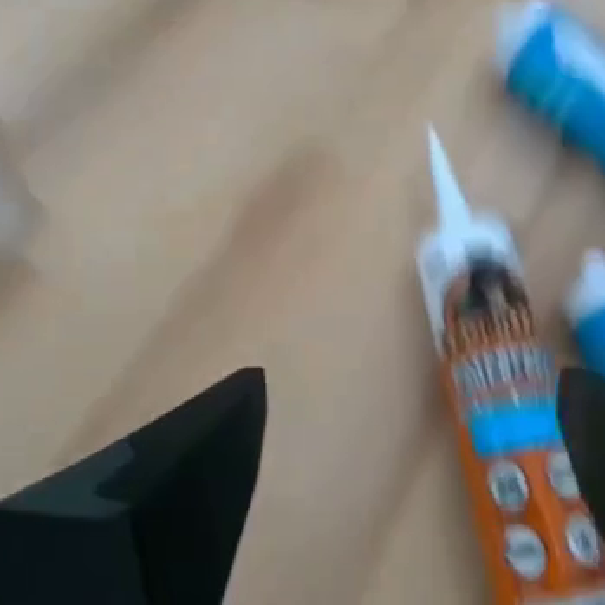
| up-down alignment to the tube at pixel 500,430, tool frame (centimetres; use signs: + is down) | 7.6 |
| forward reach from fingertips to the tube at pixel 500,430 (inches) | 4.1 |
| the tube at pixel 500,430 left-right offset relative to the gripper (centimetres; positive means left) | -4.5 |
